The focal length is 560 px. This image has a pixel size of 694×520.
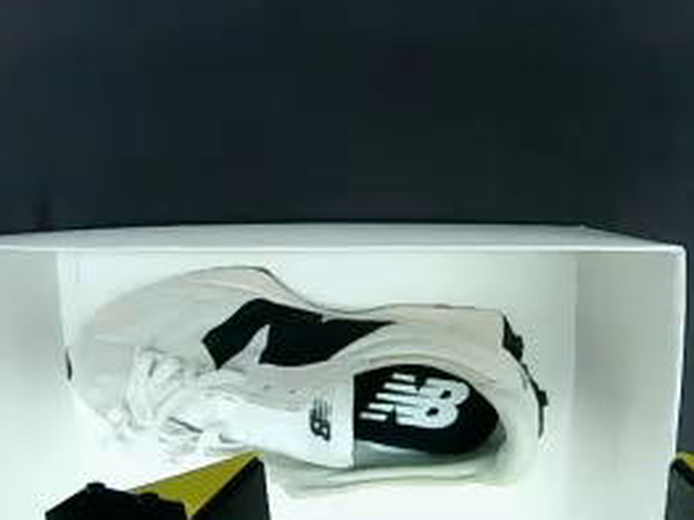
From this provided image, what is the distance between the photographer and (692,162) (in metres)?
0.317

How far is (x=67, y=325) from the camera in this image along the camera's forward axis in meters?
0.376

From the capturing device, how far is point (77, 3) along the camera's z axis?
1.171 ft

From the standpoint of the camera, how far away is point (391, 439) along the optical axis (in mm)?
307

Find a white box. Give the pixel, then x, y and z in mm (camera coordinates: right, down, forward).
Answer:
[634, 402], at (138, 72, 241)

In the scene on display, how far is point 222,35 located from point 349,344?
8.62 inches

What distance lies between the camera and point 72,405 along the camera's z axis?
38.2cm

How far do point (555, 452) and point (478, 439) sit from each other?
8.5 centimetres

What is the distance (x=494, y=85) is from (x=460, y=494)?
276 mm

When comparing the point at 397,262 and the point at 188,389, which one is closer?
the point at 188,389

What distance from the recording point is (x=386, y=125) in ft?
1.114

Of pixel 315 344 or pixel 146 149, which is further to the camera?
pixel 146 149

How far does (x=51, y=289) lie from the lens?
36.6 centimetres

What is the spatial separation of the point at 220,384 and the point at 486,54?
0.250 meters

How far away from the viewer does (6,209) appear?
0.380 metres

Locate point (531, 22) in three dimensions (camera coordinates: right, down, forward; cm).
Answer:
(11.3, -15.4, 32.2)

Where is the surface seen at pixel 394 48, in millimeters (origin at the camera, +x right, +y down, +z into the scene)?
(26, -133, 334)

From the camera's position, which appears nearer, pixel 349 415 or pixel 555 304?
pixel 349 415
